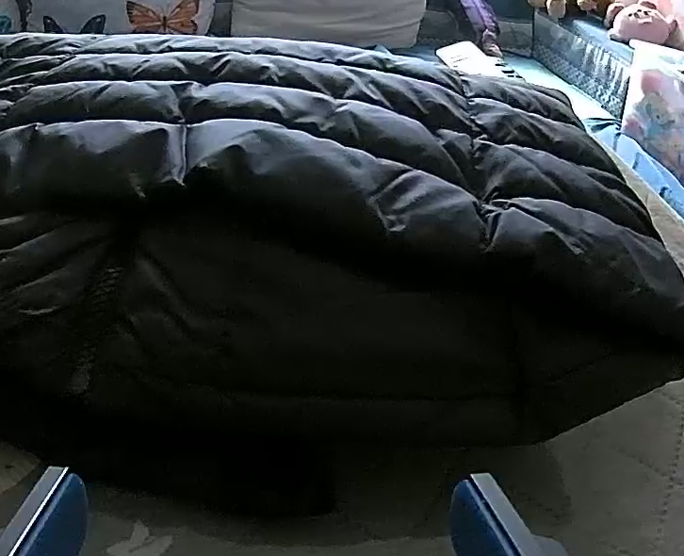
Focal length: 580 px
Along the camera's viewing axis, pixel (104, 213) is 187mm out.
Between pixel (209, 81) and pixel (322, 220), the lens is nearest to pixel (322, 220).
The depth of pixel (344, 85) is 256mm.
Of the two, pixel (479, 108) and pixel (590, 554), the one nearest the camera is pixel (590, 554).
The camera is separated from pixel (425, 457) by 208mm.
